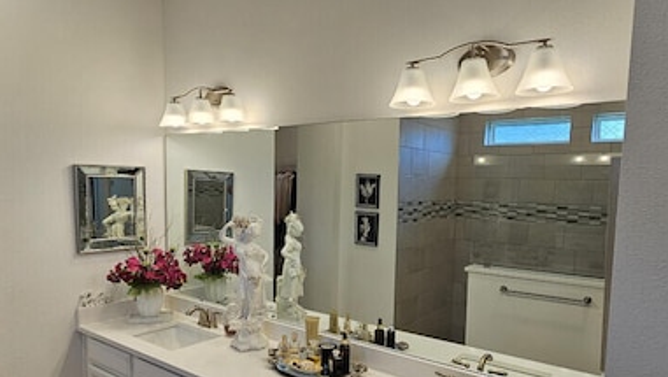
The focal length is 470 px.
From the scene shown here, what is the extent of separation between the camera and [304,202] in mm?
2349

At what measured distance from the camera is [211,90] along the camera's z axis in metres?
2.71

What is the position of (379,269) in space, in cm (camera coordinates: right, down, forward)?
(21, 36, 204)

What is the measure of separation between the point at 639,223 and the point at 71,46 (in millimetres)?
2790

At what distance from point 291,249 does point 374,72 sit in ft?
3.04

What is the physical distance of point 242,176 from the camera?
8.73 ft

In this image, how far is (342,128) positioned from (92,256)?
1.63m

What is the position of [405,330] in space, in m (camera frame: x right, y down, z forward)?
(0.31, 0.61, 1.94)

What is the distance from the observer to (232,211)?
8.92ft

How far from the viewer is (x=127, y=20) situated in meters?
2.87

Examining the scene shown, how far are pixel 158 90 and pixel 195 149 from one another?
0.44m

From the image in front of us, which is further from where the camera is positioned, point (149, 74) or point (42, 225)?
point (149, 74)

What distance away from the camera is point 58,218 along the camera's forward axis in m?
2.58

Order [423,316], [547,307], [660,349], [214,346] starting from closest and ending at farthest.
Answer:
[660,349]
[547,307]
[423,316]
[214,346]

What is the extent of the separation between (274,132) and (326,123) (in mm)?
350

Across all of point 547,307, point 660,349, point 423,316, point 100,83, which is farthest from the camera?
point 100,83

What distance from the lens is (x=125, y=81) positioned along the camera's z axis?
285cm

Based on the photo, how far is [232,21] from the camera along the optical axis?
267 cm

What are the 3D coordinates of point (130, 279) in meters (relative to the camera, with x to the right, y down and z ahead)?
(-1.10, 0.51, 2.61)

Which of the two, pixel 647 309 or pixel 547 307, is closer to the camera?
pixel 647 309

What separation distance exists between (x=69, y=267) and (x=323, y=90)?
168 cm

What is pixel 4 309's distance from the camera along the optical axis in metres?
2.38

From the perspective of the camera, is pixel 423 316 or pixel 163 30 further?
pixel 163 30
